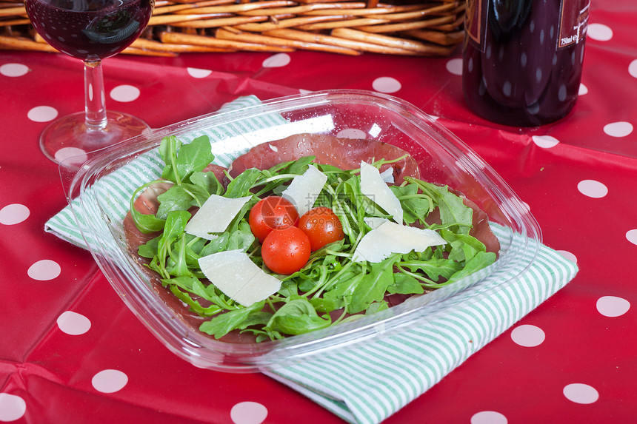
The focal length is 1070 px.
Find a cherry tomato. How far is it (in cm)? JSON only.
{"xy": [286, 250], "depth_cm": 57.6}
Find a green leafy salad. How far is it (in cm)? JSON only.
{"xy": [323, 266], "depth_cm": 57.7}
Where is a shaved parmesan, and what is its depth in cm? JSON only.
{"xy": [394, 241], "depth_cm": 58.8}
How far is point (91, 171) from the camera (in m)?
0.627
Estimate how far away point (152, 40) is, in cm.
81.5
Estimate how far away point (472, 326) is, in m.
0.572
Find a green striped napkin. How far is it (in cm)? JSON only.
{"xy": [426, 343], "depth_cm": 56.1}
